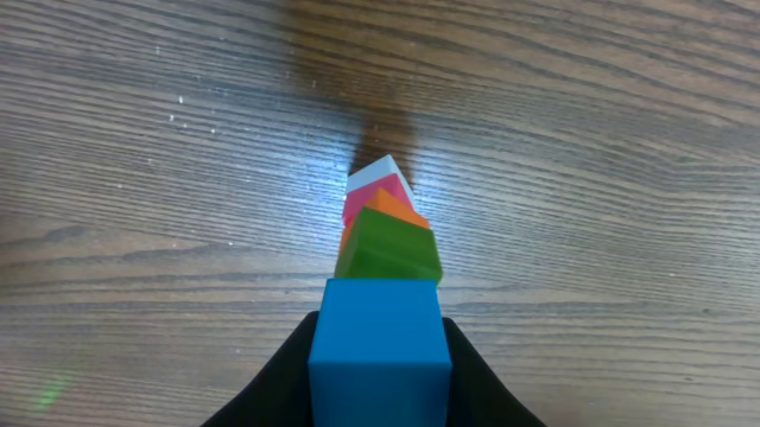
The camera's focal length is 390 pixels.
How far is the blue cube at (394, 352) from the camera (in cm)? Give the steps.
Actual size ≈ 2.7 cm
Edges: (311, 352), (448, 352)
Apparent size = 448 - 311 = 137 px
Depth = focal length * actual size / apparent size = 390 * 2.7 / 137 = 7.7 cm
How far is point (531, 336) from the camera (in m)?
0.254
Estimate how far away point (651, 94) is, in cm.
18.8
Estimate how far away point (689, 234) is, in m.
0.222
